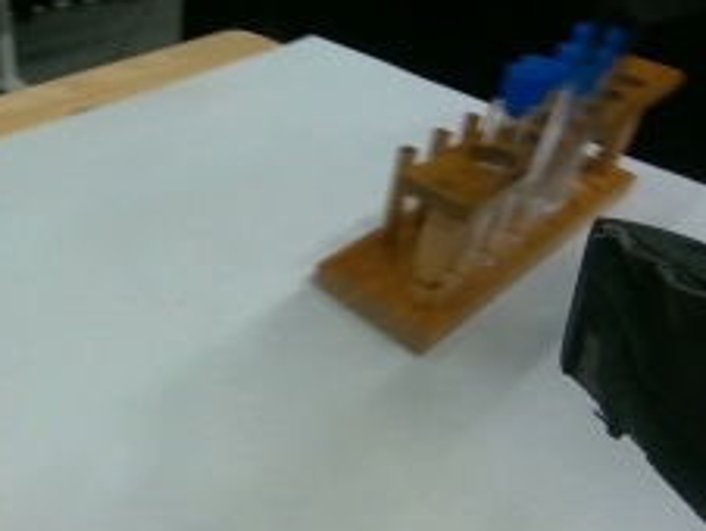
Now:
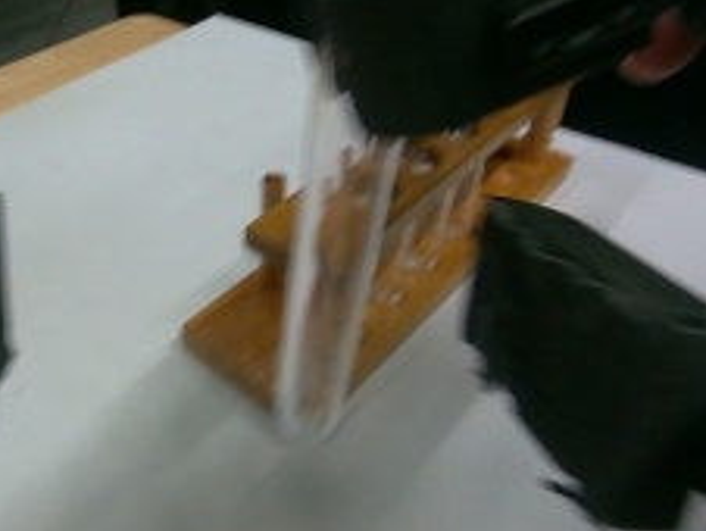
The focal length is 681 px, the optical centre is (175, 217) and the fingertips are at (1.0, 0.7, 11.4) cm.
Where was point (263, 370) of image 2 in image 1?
[384, 303]
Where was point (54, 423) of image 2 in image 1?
[211, 326]
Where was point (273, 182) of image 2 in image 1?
[408, 152]
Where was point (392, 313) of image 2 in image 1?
[487, 273]
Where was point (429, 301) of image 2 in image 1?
[515, 269]
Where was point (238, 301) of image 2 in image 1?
[366, 249]
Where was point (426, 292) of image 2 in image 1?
[514, 260]
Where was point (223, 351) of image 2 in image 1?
[350, 286]
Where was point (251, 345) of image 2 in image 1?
[375, 283]
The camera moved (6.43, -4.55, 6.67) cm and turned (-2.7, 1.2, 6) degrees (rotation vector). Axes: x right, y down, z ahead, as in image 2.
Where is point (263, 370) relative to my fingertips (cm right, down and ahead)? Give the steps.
Match in image 1: (384, 303)
Lens distortion: small
Corrected for the turn = (384, 303) rotated by (2.7, -1.2, -6) degrees = (374, 249)
Disparity in y = 249 - 370 = -121 px
Pixels from centre = 249 - 217 = 32 px
Depth = (focal length * move down - pixels from centre * move ahead) / disparity = (681 * (-4.55) - 32 * 6.67) / (-121) = (-3098.55 - 213.44) / (-121) = -3311.99 / (-121) = 27.4 cm
Right of the camera = (x - centre x) * depth / focal length = (263 - 175) * 27.4 / 681 = 3.5 cm
Down from the camera = (y - centre y) * depth / focal length = (370 - 217) * 27.4 / 681 = 6.2 cm
Offset = (right, down, depth) - fingertips = (3.5, 6.2, 27.4) - (1.0, 0.7, 11.4) = (2.5, 5.5, 16.0) cm
Would the fingertips close on that exact spot? no
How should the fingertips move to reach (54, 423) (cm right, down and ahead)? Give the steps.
Match in image 1: (211, 326)
Lens distortion: small
Corrected for the turn = (211, 326) rotated by (2.7, -1.2, -6) degrees = (206, 290)
Disparity in x = 206 - 54 = 152 px
Pixels from centre = 206 - 175 = 31 px
Depth = (focal length * move right - pixels from centre * move ahead) / disparity = (681 * 6.43 - 31 * 6.67) / 152 = (4378.83 - 206.77) / 152 = 4172.06 / 152 = 27.4 cm
Right of the camera = (x - centre x) * depth / focal length = (54 - 175) * 27.4 / 681 = -4.9 cm
Down from the camera = (y - centre y) * depth / focal length = (423 - 217) * 27.4 / 681 = 8.3 cm
Offset = (right, down, depth) - fingertips = (-4.9, 8.3, 27.4) - (1.0, 0.7, 11.4) = (-5.9, 7.6, 16.0) cm
Would the fingertips close on that exact spot? no
